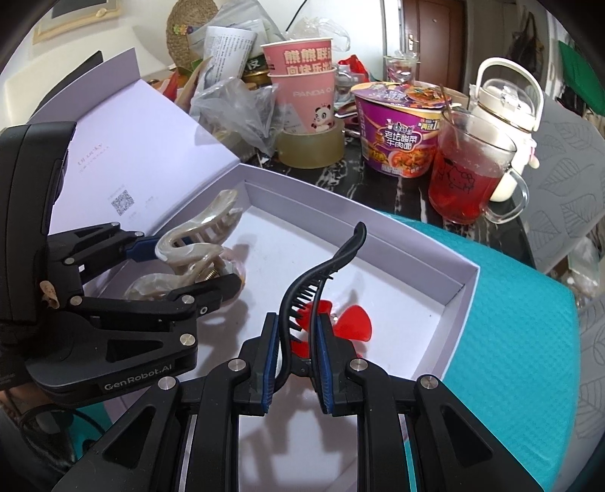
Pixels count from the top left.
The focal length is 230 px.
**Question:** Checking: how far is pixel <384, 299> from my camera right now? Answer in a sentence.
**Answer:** From where the picture was taken, pixel <384, 299> is about 16.8 centimetres away.

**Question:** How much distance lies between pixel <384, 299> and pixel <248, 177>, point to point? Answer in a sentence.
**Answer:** The direct distance between pixel <384, 299> and pixel <248, 177> works out to 16.5 centimetres.

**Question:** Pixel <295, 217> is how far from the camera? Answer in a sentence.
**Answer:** The distance between the camera and pixel <295, 217> comes out to 21.0 centimetres.

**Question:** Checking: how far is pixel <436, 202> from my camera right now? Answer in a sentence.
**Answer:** From the viewpoint of this photo, pixel <436, 202> is 22.2 centimetres away.

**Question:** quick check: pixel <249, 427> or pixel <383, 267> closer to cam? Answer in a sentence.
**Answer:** Between pixel <249, 427> and pixel <383, 267>, the one closer to the camera is pixel <249, 427>.

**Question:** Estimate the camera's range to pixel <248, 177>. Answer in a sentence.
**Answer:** Pixel <248, 177> sits 21.4 centimetres from the camera.

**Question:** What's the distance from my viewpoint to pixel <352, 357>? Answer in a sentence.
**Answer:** The distance from the camera to pixel <352, 357> is 8.5 centimetres.

